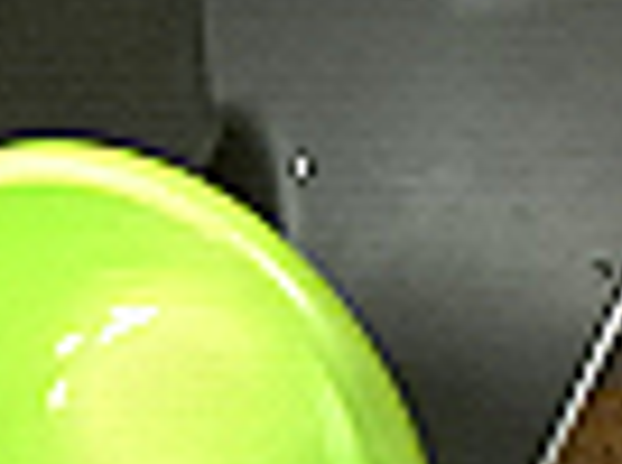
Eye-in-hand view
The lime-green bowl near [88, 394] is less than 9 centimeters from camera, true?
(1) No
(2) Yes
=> 1
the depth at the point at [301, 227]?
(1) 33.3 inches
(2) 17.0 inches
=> 2
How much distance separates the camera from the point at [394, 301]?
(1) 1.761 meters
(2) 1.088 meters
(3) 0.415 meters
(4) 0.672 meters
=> 3
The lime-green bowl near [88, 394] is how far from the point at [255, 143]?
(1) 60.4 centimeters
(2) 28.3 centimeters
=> 2
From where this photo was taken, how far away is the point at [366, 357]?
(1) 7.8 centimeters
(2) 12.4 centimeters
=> 2
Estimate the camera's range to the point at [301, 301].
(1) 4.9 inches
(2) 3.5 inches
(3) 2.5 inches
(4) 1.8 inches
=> 1
